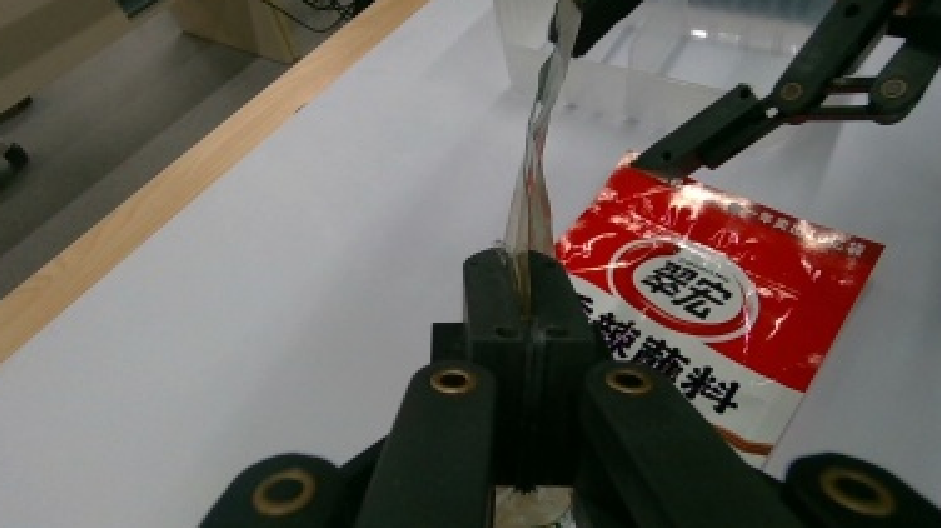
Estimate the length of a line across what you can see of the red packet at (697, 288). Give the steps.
Actual size ≈ 15.4 cm
Edge pixels: (576, 221), (821, 357)
Size in pixels = sqrt((821 - 576)^2 + (357 - 221)^2) = 280 px
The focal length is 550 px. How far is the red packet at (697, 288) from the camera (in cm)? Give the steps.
Distance from the camera = focal length * actual size / size in pixels = 550 * 15.4 / 280 = 30.2 cm
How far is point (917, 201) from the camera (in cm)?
33.0
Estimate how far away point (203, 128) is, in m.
1.528
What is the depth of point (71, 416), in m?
0.329
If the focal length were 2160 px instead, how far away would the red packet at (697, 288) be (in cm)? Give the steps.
Distance from the camera = focal length * actual size / size in pixels = 2160 * 15.4 / 280 = 118.8 cm
